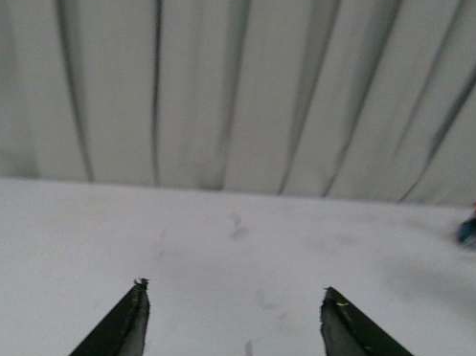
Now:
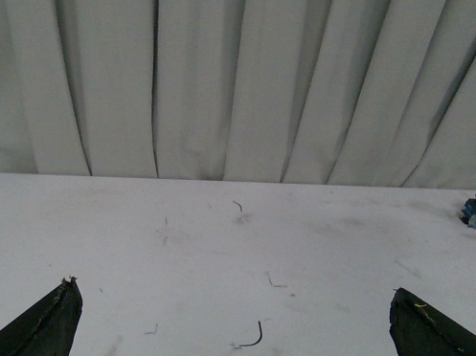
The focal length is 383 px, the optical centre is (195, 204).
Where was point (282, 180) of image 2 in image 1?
[281, 192]
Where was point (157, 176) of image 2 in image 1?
[157, 185]
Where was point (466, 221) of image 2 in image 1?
[462, 243]
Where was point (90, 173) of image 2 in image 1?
[91, 180]
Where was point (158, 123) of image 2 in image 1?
[159, 135]
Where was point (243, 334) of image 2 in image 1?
[232, 355]
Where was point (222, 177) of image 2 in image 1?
[221, 187]
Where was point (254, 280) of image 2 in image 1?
[246, 299]
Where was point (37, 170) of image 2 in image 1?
[40, 174]
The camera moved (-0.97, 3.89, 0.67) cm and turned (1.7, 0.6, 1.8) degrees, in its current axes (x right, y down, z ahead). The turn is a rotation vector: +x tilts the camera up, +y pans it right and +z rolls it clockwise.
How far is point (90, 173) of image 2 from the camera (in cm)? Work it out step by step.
Same point in image 1: (91, 180)
Lens distortion: small
With the camera's turn undone = (91, 180) rotated by (-1.7, -0.6, -1.8) degrees = (86, 195)
Parallax in y = 195 - 173 = 22 px
Pixels from centre = 195 - 204 = -9 px
Depth = (focal length * move down - pixels from centre * move ahead) / parallax = (383 * 3.89 - (-9) * 0.67) / 22 = (1489.87 - (-6.03)) / 22 = 1495.9 / 22 = 68.0 cm
